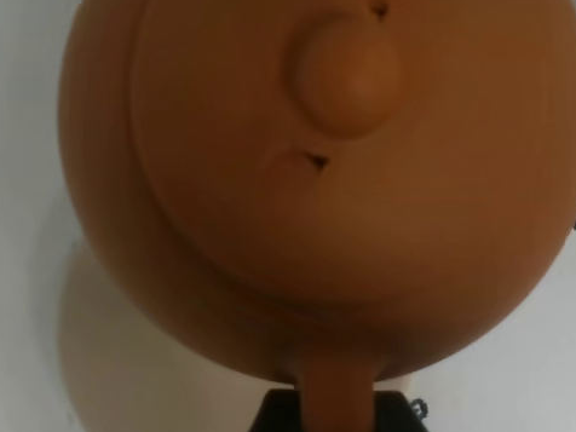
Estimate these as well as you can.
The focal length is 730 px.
How far away does the spot at (18,136) sit from the point where this was shot? Roughly is fine.

10 in

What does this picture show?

It shows a close-up, from above, of a rounded orange-brown pot that looks like a clay teapot, with a lid and a round knob.

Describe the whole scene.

A smooth orange-brown teapot with a knobbed lid fills most of the view, seen from above against a pale surface. Part of it extends down to the bottom edge, where dark gripper parts show on either side. A pale beige rounded shape is partly visible behind it at the lower left.

Taking 6 in as the threshold, is the point at (126,395) beyond it from the camera? Reply YES or NO.

YES

What's the z-distance of the spot at (49,52) from the camera? Roughly is fine.

10 in

i need the depth for the spot at (84,276)
Roughly is fine.

10 in

